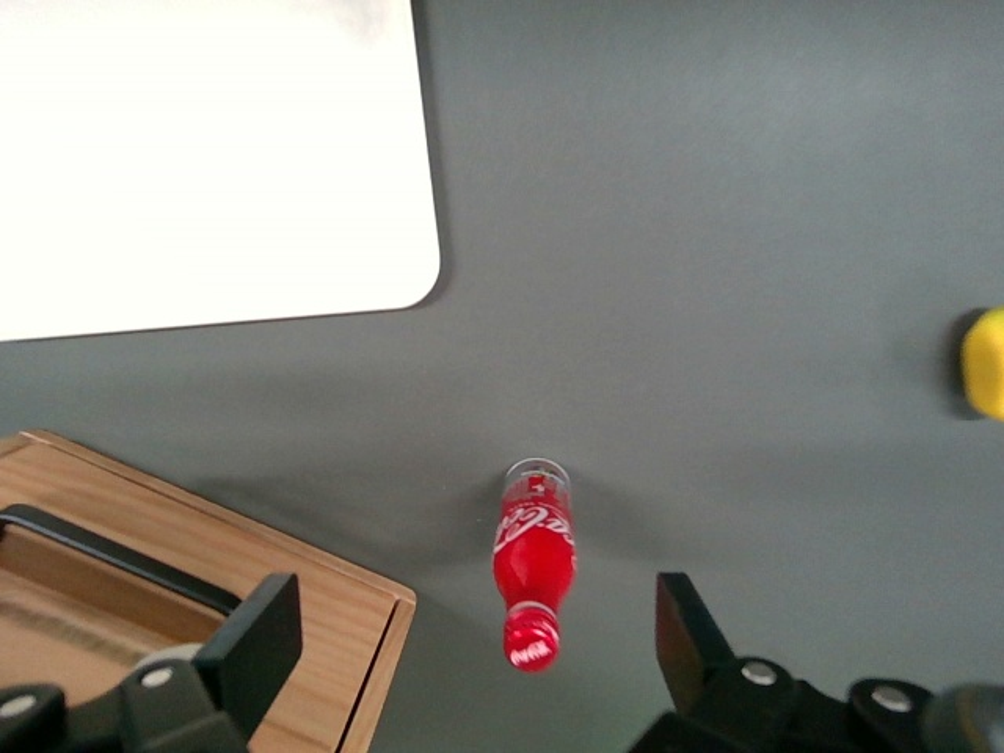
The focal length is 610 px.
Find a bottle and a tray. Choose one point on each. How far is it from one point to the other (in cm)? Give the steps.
Bottle: at (534, 560), depth: about 35.0 cm
Tray: at (204, 159), depth: about 42.3 cm
Gap in the image plane: about 34.7 cm
Depth gap = 42.3 - 35.0 = 7.3 cm
Distance = sqrt(gap in the image plane^2 + depth gap^2) = sqrt(34.7^2 + 7.3^2) = 35.5 cm
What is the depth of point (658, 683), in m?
0.526
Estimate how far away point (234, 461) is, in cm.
48.5
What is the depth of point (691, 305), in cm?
43.9
